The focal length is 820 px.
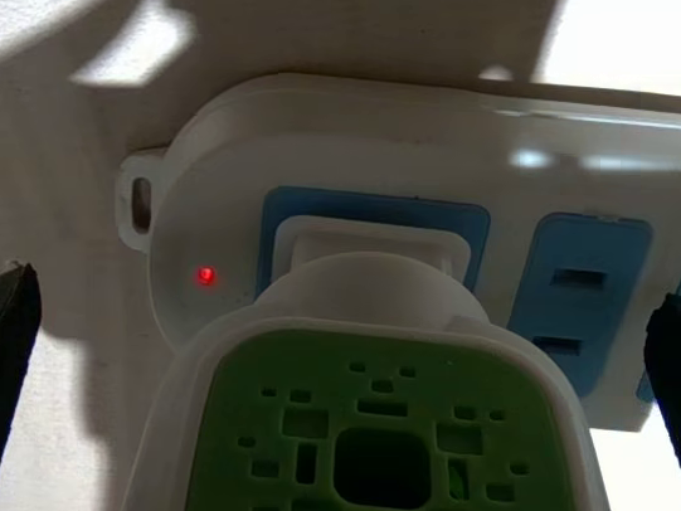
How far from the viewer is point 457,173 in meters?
0.139

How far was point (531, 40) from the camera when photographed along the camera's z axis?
0.157 m

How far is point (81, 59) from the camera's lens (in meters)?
0.154

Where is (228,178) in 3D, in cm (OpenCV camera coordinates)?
(-1.9, -1.3, 13.8)

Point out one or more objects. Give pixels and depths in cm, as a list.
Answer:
- power strip (606, 200): 14.1 cm

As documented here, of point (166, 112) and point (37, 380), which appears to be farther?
point (37, 380)

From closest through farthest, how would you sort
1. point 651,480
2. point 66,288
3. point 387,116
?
point 387,116
point 66,288
point 651,480

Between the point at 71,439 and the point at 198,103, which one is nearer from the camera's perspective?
the point at 198,103

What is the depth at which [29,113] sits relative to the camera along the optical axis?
15.8 cm

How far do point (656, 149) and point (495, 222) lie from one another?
1.16 inches

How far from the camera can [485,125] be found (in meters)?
0.145

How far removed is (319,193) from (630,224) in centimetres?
5.2

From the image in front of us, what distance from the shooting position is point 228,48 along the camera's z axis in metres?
0.154

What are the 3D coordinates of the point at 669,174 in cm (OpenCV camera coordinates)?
(5.4, -1.3, 14.1)

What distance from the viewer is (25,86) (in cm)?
15.6

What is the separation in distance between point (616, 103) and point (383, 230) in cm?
5.7

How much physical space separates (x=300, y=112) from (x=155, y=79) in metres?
0.033

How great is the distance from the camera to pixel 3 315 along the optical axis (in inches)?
4.66
